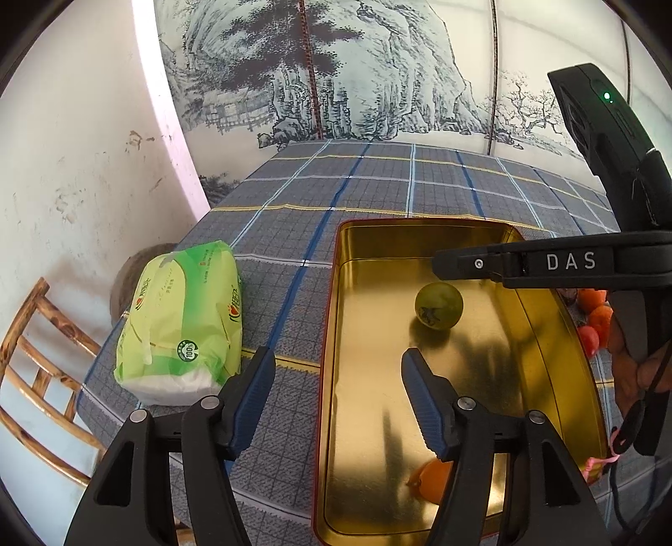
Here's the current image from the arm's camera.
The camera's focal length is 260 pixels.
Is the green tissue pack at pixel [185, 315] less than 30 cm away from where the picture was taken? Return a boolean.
True
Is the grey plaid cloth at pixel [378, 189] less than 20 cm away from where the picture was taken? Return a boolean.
False
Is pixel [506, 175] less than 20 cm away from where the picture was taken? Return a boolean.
False
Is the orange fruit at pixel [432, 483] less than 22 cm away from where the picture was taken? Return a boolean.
True
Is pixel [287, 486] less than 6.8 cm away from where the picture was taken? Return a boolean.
False
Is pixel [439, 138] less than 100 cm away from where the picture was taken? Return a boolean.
True
